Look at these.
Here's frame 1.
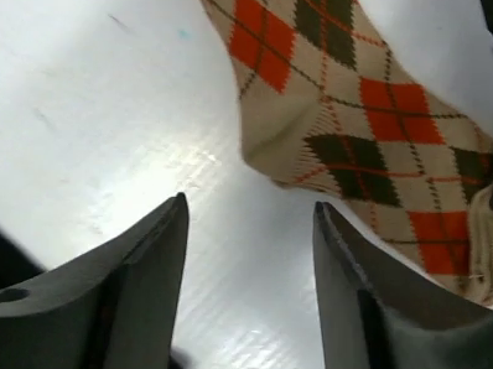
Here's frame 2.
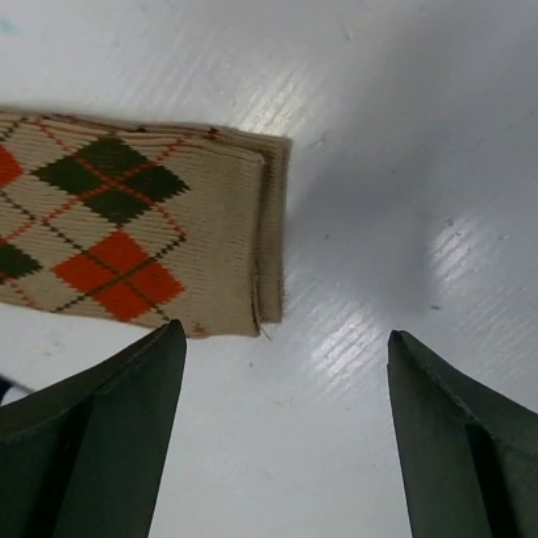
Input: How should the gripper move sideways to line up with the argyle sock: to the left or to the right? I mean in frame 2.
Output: left
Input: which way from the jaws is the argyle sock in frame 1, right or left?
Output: right
